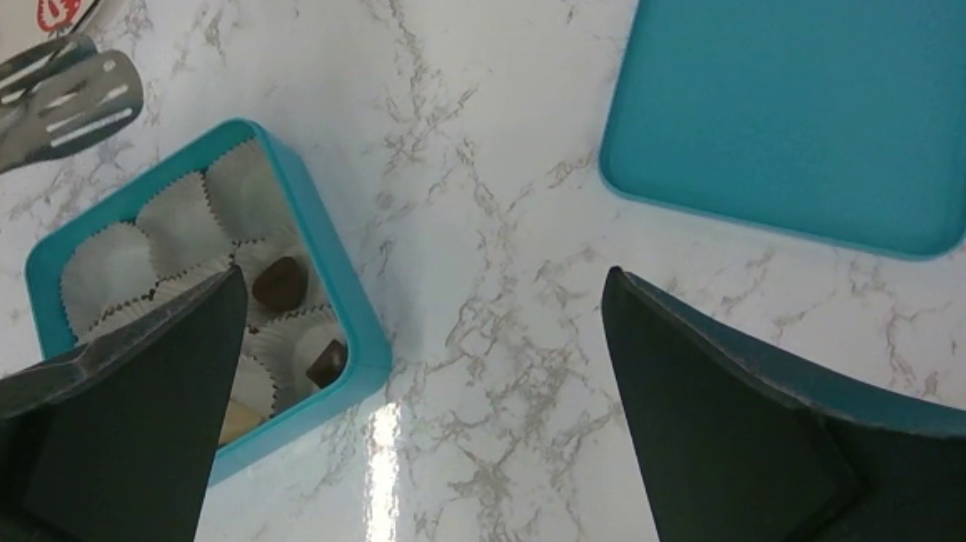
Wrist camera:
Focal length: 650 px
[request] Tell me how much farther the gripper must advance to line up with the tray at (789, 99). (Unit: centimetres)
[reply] 20.3
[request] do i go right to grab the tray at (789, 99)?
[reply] Yes
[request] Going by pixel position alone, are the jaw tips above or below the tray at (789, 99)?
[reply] Below
